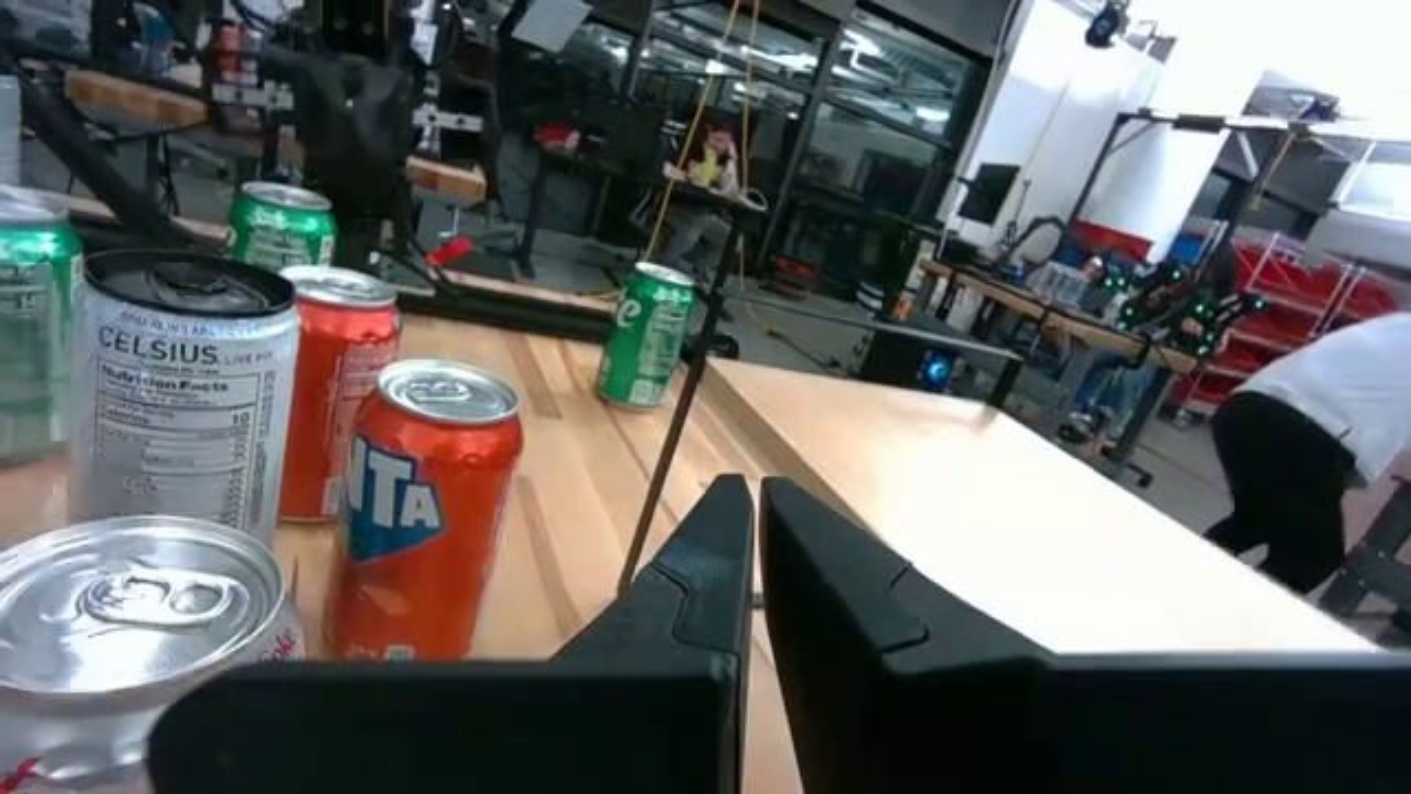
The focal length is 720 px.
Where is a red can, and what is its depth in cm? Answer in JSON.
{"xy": [437, 437], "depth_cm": 25.8}
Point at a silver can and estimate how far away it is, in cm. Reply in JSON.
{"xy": [184, 318], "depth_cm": 19.4}
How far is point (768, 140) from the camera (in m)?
4.590
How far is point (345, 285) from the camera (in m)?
0.356
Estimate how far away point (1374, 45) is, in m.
4.100
